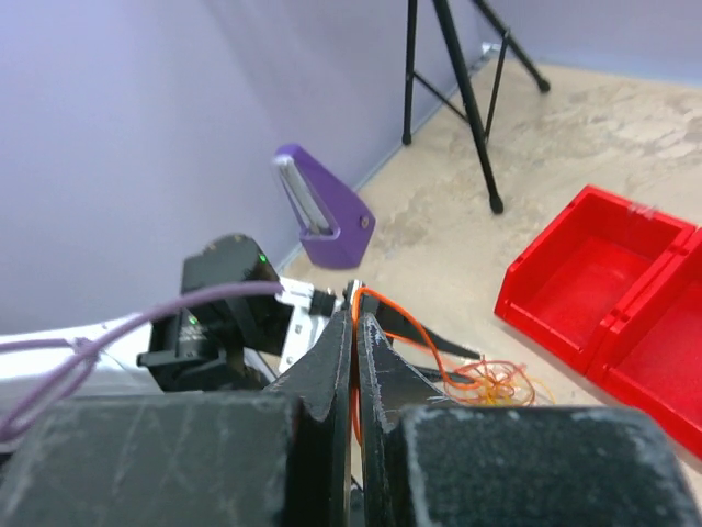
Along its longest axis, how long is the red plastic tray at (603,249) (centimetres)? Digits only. 18.0
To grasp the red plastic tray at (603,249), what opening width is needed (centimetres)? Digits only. 11.7
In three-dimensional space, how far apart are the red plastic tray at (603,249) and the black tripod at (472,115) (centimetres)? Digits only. 23.6
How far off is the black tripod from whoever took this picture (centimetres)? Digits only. 56.2
